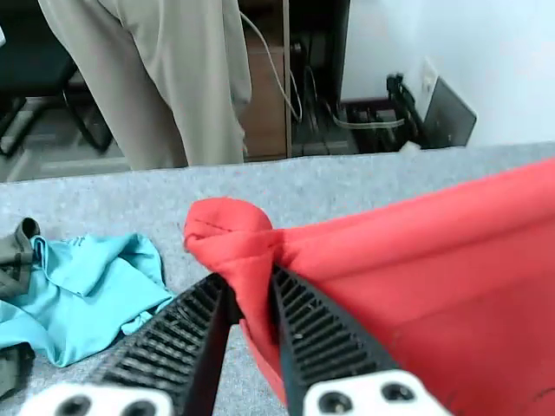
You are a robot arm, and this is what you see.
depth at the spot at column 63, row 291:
17.9in.
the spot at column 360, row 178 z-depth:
23.5in.
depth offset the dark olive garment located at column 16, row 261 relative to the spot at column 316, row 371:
14.5in.
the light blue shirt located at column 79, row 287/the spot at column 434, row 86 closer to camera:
The light blue shirt located at column 79, row 287.
